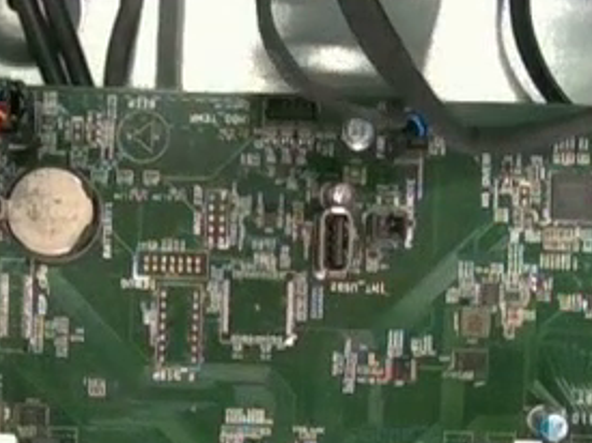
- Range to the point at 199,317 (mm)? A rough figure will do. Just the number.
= 202
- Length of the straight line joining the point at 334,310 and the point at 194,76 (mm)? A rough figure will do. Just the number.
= 70
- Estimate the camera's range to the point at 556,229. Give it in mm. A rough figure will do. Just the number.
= 210
